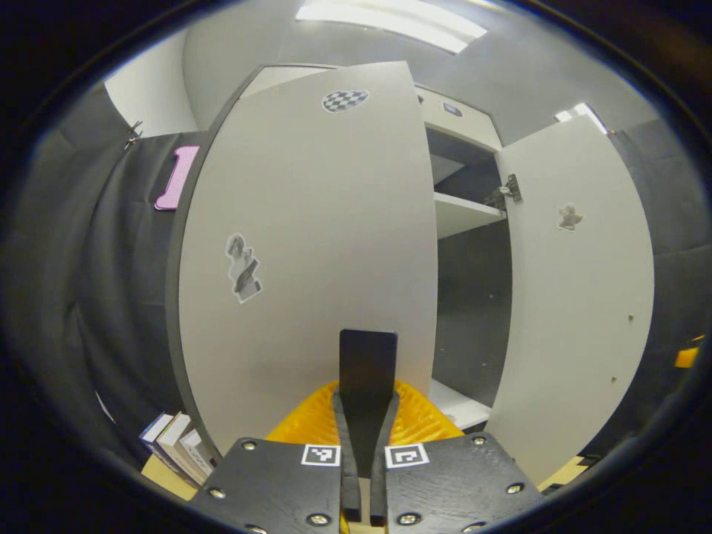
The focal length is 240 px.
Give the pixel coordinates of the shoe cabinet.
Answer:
(459, 119)

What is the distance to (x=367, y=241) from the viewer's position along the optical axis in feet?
0.678

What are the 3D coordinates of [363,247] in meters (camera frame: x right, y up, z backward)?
(0.006, 0.019, -0.206)

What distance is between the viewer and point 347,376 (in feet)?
0.383

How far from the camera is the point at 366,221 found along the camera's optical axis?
0.208 m

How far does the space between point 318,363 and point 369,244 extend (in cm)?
12.3

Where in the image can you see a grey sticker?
(243,268)

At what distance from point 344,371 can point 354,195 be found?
16.7cm

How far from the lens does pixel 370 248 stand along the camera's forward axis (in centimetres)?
20.6

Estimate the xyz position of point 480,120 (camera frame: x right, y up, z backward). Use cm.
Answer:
(28.6, 38.8, -39.1)

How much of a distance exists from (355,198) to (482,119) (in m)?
0.474

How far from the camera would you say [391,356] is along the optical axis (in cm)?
11.6

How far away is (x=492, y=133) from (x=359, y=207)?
1.482ft

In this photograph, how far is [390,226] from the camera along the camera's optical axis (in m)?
0.208

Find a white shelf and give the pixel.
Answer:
[466,214]

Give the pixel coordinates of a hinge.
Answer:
(506, 193)

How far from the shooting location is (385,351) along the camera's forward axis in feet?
0.384

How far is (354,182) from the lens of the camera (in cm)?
21.1

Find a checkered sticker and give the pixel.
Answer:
(345, 99)

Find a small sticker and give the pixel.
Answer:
(569, 217)
